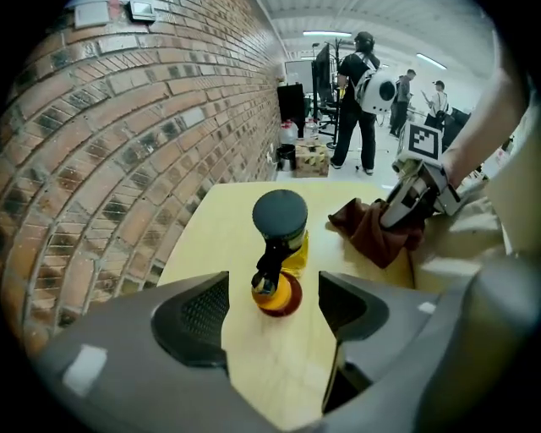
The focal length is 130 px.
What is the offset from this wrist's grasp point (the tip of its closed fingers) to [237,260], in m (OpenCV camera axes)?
(-0.087, 0.056, 0.166)

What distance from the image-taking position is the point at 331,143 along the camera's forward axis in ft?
6.790

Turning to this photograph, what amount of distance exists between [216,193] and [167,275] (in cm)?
31.4

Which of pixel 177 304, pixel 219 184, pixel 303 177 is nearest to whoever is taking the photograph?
pixel 177 304

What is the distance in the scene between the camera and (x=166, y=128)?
10.44 inches

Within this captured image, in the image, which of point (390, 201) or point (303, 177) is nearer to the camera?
point (390, 201)

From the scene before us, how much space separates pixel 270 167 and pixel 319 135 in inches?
71.48

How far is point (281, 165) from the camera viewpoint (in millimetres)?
1691

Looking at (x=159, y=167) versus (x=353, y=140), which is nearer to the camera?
(x=159, y=167)

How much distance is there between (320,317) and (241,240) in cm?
23.6

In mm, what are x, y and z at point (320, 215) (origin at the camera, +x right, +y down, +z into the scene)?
(122, 7, 312)

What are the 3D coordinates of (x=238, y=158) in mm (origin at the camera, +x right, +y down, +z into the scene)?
(-198, -317, 707)

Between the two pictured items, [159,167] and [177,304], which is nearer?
[177,304]

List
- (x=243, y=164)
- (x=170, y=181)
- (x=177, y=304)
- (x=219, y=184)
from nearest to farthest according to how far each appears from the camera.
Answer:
1. (x=177, y=304)
2. (x=170, y=181)
3. (x=219, y=184)
4. (x=243, y=164)

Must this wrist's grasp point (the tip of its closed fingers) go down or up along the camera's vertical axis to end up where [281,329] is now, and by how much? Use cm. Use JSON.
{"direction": "down", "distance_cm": 15.3}

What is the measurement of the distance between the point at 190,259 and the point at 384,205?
45.1 centimetres

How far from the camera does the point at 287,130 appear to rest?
1.632 meters

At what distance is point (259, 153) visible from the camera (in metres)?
1.029

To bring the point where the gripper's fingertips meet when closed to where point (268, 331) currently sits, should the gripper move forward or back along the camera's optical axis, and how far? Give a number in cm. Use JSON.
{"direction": "forward", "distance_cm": 6.8}

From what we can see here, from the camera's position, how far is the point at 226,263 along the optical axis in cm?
27.4

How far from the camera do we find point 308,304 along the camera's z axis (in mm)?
198

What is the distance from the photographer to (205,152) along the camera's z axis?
0.446 m

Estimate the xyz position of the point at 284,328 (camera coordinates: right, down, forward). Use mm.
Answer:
(21, 204, 178)

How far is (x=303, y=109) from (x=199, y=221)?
2356 millimetres

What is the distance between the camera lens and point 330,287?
0.067 m

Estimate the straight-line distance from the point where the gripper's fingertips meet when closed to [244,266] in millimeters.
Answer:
181

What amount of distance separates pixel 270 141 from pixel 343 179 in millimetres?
1003
